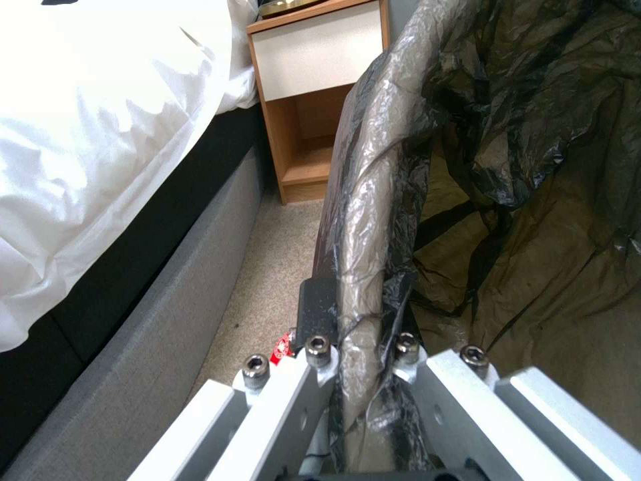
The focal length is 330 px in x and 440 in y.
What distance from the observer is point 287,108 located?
1.15m

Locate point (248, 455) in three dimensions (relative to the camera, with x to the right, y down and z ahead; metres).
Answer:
(-0.015, 0.034, 0.070)

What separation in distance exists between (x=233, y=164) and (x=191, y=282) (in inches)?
12.74

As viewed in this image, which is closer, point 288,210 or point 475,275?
point 475,275

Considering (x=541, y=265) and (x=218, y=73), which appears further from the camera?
(x=218, y=73)

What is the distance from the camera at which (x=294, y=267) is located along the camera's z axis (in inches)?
34.92

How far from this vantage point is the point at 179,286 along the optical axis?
0.64 meters

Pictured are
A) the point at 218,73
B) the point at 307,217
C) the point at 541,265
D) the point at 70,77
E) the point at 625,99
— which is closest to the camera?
the point at 625,99

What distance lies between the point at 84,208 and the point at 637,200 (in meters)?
0.55

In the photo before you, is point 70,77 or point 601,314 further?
point 70,77

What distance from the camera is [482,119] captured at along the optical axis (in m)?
0.19

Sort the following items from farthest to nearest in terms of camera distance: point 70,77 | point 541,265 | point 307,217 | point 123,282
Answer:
point 307,217 → point 123,282 → point 70,77 → point 541,265

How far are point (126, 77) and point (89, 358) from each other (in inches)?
12.85

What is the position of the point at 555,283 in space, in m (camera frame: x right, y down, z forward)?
(0.160, 0.021, 0.218)

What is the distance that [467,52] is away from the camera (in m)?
0.16

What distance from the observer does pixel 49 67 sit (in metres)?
0.44

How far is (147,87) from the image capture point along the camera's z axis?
52.9 cm

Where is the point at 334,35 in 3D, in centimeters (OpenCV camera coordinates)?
(4.1, -41.9, 87.1)

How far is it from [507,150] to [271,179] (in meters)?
1.07

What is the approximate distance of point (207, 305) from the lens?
2.413 feet

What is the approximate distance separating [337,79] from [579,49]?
803 mm

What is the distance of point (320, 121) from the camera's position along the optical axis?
1279 mm
